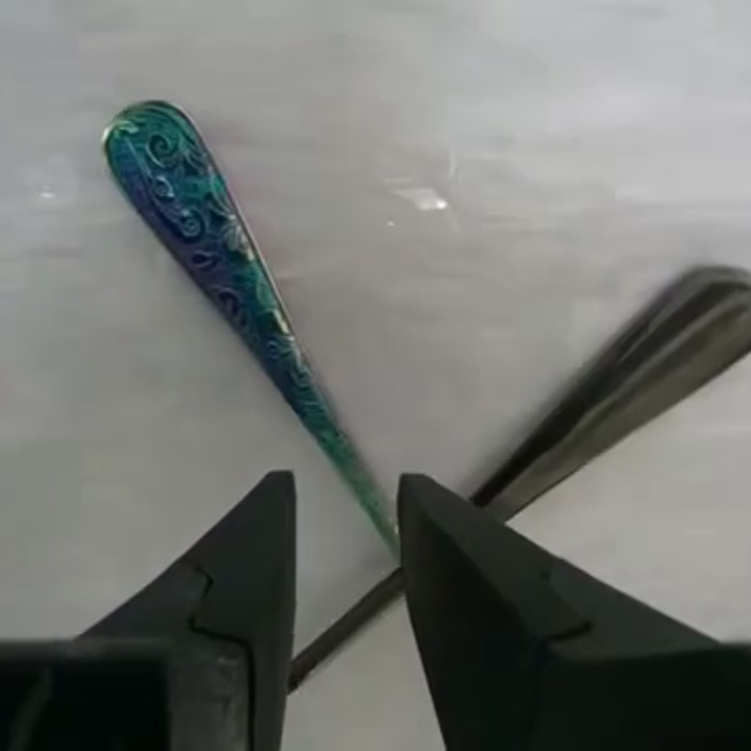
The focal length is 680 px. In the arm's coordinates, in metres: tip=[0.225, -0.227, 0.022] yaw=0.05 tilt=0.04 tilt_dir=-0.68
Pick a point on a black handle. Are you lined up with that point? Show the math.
Black handle: pixel (639, 370)
Spot straight below the gripper: (333, 423)
Error right in the picture ≈ 0.060 m
Error up in the picture ≈ 0.011 m
Picture right, in the arm's axes = (cos(yaw), sin(yaw)) = (cos(0.05), sin(0.05)) = (0.999, 0.050)
Picture up, in the arm's axes = (-sin(yaw), cos(yaw)) = (-0.050, 0.999)
Move = error right × picture right + error up × picture up = 0.060 × (0.999, 0.050) + 0.011 × (-0.050, 0.999) = (0.059, 0.014) m
New position = tip + move = (0.225, -0.227) + (0.059, 0.014) = (0.284, -0.213) m
Distance to move = √(0.059² + 0.014²) = 0.061 m
Lined up (within 0.02 m)? 0.061 ≥ 0.02, so no
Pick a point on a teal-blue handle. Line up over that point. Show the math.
Teal-blue handle: pixel (232, 263)
Spot straight below the gripper: (333, 423)
Error right in the picture ≈ -0.019 m
Error up in the picture ≈ 0.033 m
Picture right, in the arm's axes = (cos(yaw), sin(yaw)) = (cos(0.05), sin(0.05)) = (0.999, 0.050)
Picture up, in the arm's axes = (-sin(yaw), cos(yaw)) = (-0.050, 0.999)
Move = error right × picture right + error up × picture up = -0.019 × (0.999, 0.050) + 0.033 × (-0.050, 0.999) = (-0.021, 0.032) m
New position = tip + move = (0.225, -0.227) + (-0.021, 0.032) = (0.204, -0.195) m
Distance to move = √((-0.021)² + 0.032²) = 0.038 m
Already lined up (within 0.02 m)? 0.038 ≥ 0.02, so no
